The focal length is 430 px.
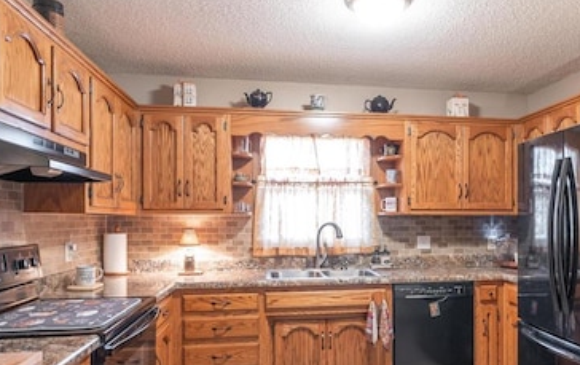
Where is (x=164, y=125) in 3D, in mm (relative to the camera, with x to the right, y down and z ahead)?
(-886, -393, 3324)

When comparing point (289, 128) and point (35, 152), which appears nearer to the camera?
point (35, 152)

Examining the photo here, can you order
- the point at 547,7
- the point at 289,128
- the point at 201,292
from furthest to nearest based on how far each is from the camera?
the point at 289,128 → the point at 201,292 → the point at 547,7

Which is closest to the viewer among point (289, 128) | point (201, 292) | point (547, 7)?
point (547, 7)

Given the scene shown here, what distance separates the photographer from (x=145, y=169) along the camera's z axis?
327 cm

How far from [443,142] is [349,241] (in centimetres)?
111

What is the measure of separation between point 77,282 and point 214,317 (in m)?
0.84

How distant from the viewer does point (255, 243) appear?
3.51m

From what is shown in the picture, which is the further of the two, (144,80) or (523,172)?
(144,80)

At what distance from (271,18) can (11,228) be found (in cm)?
176

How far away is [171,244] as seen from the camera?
138 inches

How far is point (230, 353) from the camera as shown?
2.82 meters

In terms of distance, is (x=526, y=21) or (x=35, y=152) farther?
(x=526, y=21)

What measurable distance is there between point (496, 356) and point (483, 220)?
4.08ft

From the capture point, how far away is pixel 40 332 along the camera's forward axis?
5.10 feet

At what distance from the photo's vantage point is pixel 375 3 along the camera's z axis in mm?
2242

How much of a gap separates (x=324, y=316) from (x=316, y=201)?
1020mm

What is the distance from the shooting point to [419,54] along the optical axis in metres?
3.03

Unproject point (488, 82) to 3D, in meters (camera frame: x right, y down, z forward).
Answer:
(1.67, -0.83, 3.57)

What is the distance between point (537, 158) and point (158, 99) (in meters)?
2.80

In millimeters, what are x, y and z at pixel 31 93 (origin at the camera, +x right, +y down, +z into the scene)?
(-1014, -337, 1892)

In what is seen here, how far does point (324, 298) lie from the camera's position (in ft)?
9.53

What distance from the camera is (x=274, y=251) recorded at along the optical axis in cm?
351
